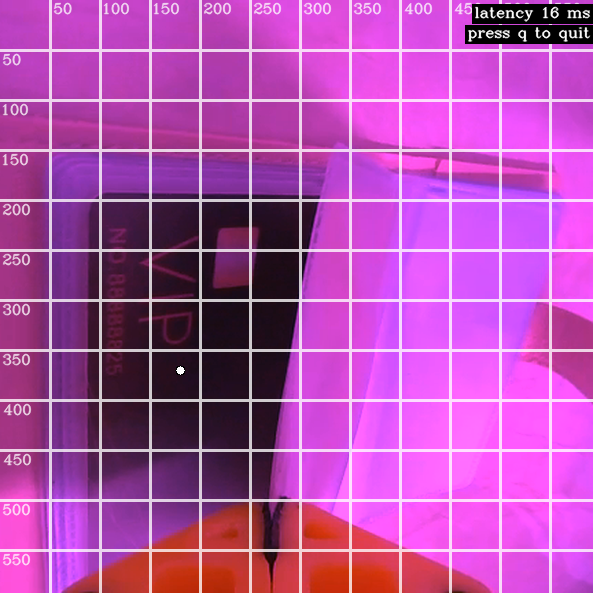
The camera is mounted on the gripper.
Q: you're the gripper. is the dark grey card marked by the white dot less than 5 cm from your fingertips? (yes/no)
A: yes
